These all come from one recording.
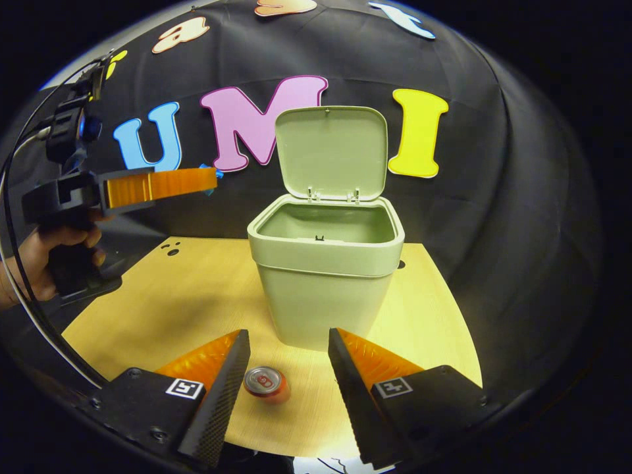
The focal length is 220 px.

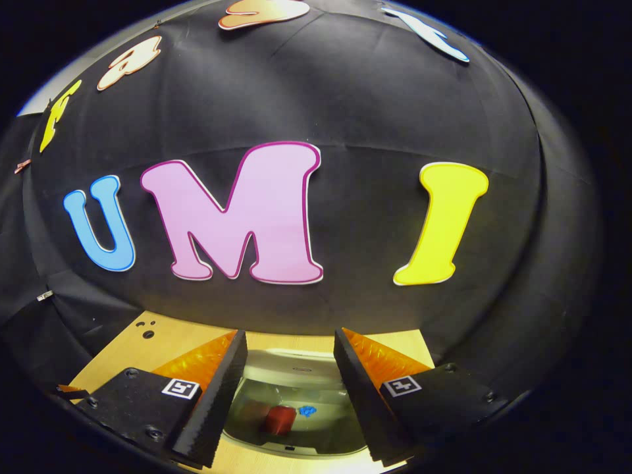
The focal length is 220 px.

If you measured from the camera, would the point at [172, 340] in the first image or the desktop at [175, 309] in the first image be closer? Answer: the point at [172, 340] in the first image
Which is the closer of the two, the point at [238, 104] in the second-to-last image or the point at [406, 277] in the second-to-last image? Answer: the point at [238, 104] in the second-to-last image
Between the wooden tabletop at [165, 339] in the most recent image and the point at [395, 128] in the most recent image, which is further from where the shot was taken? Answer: the wooden tabletop at [165, 339] in the most recent image
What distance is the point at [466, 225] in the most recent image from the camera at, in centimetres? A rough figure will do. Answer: approximately 34 cm
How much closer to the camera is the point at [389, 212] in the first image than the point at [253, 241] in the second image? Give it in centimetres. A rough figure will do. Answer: 6 cm
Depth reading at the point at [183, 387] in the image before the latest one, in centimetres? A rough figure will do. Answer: approximately 5 cm
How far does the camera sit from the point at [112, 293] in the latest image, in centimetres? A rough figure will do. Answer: approximately 52 cm
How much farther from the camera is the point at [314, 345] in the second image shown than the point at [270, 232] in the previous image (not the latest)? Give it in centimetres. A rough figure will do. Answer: 21 cm
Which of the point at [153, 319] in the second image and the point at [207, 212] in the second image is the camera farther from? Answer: the point at [153, 319] in the second image
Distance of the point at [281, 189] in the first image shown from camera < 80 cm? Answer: yes
